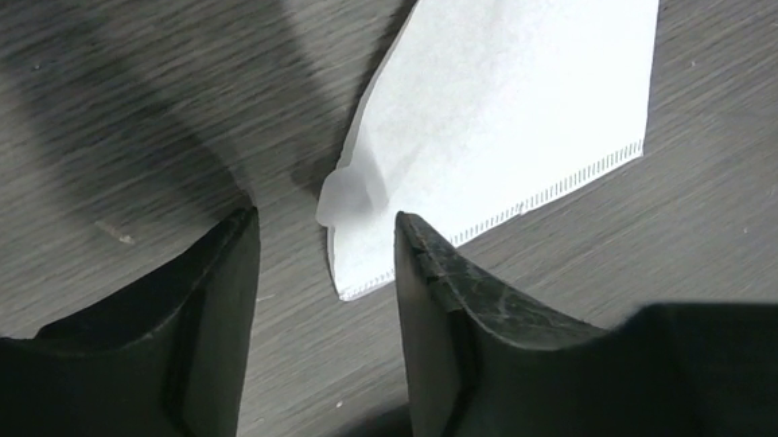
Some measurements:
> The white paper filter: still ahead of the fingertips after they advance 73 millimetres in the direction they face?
No
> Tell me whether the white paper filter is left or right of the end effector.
Right
